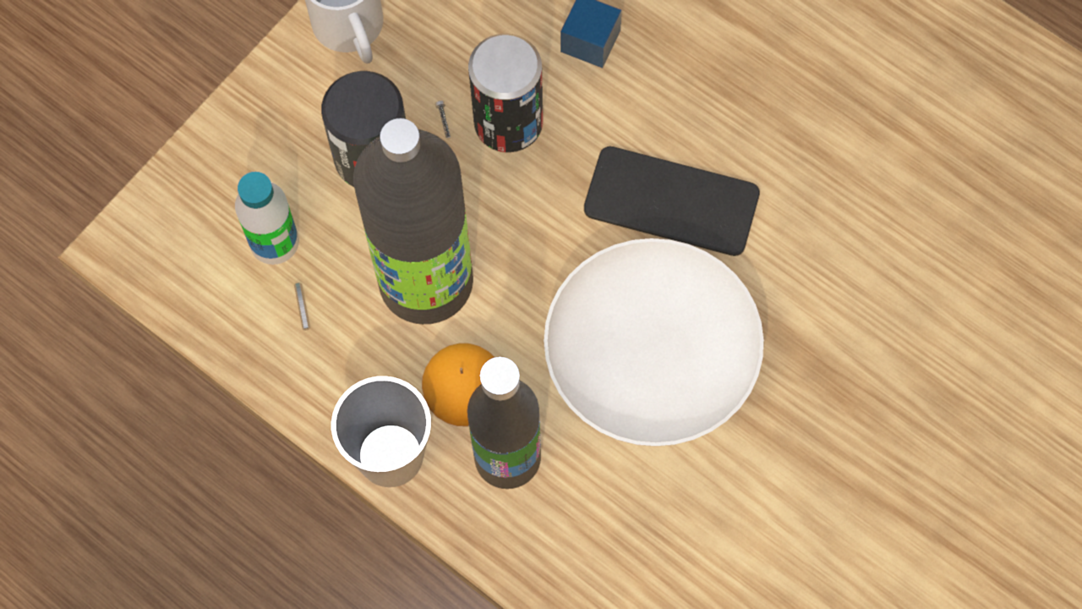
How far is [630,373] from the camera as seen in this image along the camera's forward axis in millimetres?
1791

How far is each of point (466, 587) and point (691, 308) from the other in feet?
2.872

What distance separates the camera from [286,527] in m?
2.598

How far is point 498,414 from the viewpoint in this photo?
62.80 inches

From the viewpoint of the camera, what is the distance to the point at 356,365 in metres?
1.800

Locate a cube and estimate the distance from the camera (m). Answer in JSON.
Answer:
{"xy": [591, 31], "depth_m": 1.866}

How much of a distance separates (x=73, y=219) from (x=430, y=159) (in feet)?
4.299

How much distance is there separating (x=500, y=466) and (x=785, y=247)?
0.356 metres

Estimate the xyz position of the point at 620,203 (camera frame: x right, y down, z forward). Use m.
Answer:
(0.074, -0.094, 1.844)

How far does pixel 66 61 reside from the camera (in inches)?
111.81

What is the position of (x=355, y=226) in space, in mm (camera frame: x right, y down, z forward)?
(-173, -73, 1848)

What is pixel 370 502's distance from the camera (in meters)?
1.757

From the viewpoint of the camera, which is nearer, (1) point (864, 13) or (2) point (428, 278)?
(2) point (428, 278)

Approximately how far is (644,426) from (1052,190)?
45.2cm

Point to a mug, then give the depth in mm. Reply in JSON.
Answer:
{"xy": [347, 24], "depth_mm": 1861}

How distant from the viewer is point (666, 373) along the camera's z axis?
179.0 centimetres

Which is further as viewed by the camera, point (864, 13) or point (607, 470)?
point (864, 13)

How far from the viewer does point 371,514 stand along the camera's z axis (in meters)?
2.603
